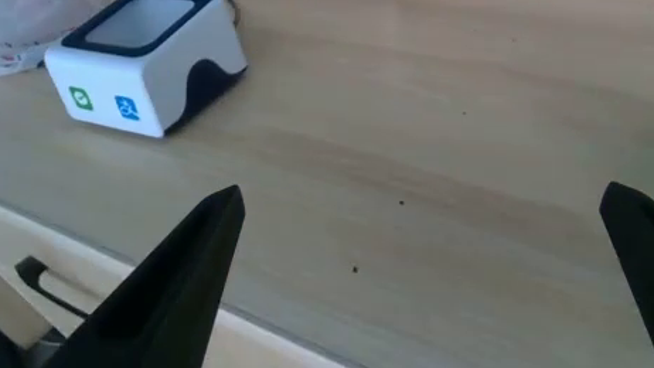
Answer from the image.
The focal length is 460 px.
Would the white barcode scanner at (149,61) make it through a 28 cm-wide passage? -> Yes.
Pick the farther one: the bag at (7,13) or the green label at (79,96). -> bag
